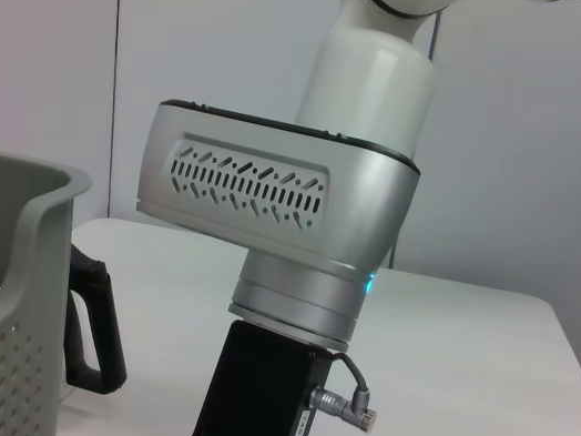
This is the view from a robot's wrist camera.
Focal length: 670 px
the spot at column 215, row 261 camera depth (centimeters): 78.9
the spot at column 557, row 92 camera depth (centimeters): 78.8
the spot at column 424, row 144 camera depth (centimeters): 82.4
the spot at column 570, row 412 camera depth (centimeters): 56.5
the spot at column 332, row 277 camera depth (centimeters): 25.4
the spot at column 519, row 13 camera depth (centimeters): 77.6
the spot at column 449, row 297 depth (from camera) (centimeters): 77.6
